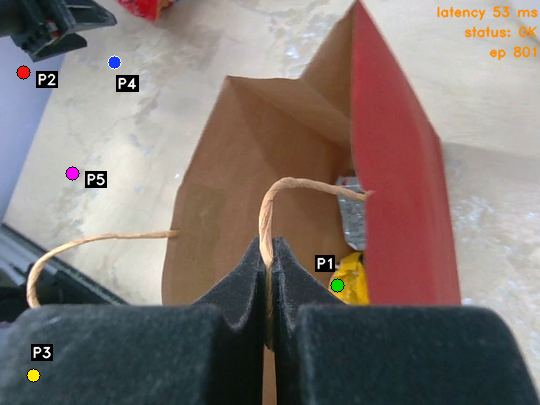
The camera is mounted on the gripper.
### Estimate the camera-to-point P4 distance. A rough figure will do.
686 millimeters

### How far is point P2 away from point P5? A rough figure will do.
241 millimeters

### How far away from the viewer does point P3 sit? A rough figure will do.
30 millimeters

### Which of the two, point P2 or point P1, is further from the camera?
point P2

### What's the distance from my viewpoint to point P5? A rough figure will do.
682 millimeters

